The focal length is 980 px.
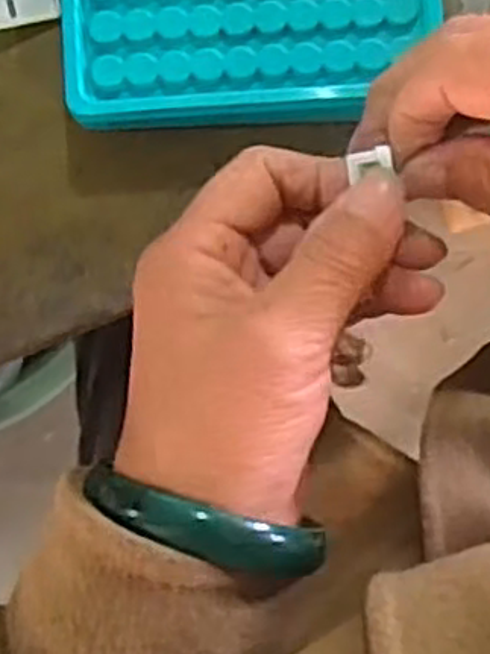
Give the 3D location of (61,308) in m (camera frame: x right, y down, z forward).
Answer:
(-0.066, -0.007, 0.364)

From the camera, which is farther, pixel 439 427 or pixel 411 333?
pixel 411 333

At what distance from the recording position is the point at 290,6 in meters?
0.332

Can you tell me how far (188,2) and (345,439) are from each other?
242 millimetres

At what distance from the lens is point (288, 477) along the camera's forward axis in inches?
10.21

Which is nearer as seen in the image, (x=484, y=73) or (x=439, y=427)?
(x=484, y=73)

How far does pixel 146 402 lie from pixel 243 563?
49 millimetres

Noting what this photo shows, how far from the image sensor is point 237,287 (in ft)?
0.912

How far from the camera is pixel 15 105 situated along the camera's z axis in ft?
1.192

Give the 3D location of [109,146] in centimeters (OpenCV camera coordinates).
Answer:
(-4.9, -6.7, 36.1)

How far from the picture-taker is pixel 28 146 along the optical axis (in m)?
0.362

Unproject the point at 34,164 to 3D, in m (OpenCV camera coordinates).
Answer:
(-0.077, -0.060, 0.362)

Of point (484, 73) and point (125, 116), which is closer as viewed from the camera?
point (484, 73)

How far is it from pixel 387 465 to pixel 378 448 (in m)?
0.011

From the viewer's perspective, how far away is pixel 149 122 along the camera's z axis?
1.120ft

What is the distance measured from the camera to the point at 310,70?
332 millimetres

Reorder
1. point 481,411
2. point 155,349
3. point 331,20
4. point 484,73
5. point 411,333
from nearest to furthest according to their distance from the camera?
point 484,73
point 155,349
point 331,20
point 481,411
point 411,333

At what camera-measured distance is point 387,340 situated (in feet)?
3.465

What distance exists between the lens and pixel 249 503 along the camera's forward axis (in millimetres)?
256

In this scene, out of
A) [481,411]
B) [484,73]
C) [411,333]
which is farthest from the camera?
[411,333]

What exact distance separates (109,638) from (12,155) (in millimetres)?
184

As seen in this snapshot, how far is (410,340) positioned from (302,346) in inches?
31.73

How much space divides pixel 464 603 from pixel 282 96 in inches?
7.13
